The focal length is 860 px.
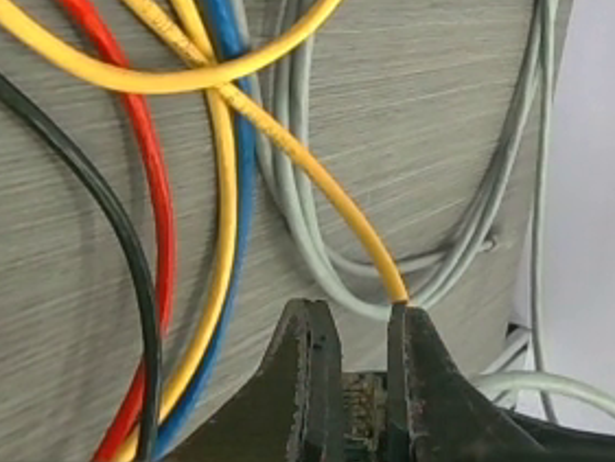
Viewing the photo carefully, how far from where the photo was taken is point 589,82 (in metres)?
0.622

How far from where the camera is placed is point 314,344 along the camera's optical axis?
12.1 centimetres

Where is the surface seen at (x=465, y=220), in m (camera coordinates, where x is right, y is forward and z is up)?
(0.096, 0.514, 0.007)

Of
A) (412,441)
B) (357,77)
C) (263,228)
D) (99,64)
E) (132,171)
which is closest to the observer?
(412,441)

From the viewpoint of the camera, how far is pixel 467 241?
511 millimetres

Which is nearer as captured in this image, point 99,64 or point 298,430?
point 298,430

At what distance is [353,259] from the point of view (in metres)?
0.403

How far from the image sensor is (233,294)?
31.9cm

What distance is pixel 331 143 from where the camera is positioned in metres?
0.360

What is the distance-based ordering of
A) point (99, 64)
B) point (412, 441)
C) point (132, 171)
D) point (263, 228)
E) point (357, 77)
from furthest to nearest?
point (357, 77)
point (263, 228)
point (132, 171)
point (99, 64)
point (412, 441)

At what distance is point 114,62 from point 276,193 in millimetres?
107

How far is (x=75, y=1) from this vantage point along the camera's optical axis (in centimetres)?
22.0

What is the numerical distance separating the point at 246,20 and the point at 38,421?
13.8 centimetres

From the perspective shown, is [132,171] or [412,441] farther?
[132,171]

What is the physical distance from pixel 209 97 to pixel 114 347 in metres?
0.086

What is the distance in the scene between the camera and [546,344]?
0.698 m

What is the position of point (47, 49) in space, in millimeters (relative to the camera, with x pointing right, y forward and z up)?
(-62, 212, 44)

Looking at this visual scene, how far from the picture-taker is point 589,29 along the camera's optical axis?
61.3cm

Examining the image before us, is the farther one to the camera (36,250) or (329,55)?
(329,55)

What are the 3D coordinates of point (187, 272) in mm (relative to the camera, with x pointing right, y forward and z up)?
(-41, 303, -14)

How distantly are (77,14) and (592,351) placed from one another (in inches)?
22.07

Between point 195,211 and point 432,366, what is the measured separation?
0.197m
